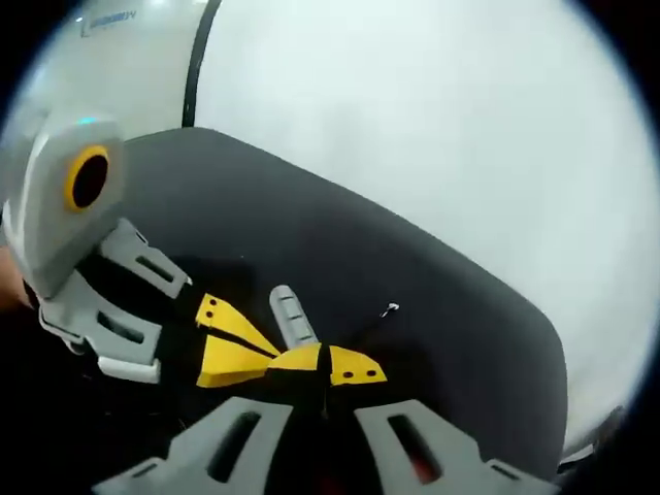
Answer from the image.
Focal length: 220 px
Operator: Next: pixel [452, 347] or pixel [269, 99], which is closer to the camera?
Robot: pixel [452, 347]
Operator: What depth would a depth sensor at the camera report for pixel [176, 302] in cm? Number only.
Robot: 9.1
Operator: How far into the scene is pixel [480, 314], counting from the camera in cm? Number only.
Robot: 19.0
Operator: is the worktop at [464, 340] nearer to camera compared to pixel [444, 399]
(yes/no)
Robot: no
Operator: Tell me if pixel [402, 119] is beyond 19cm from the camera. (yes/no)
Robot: yes
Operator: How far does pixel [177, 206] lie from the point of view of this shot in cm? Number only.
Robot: 21.9
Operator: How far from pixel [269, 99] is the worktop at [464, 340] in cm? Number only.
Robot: 54.7
